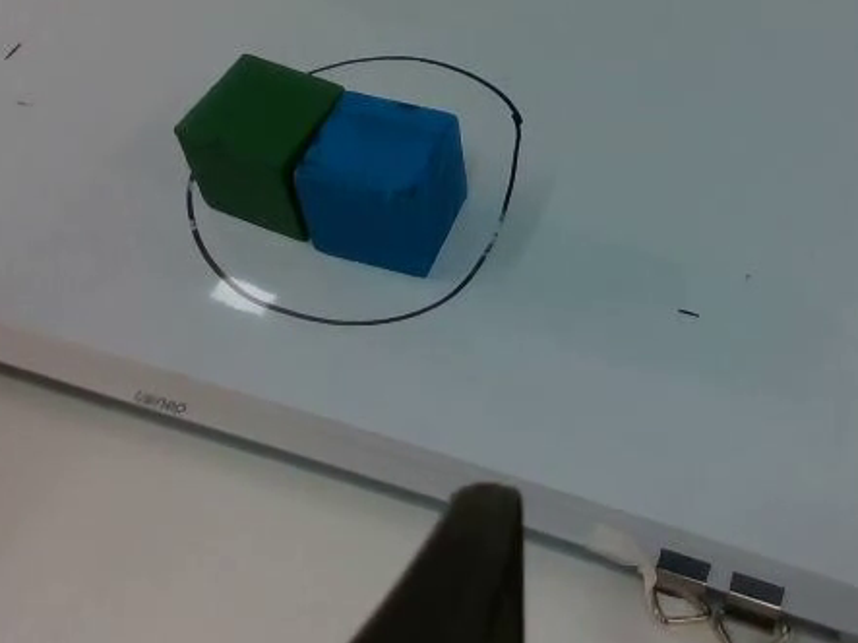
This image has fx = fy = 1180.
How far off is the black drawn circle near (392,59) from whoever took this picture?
about 57.6 centimeters

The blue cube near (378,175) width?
about 7.0 centimeters

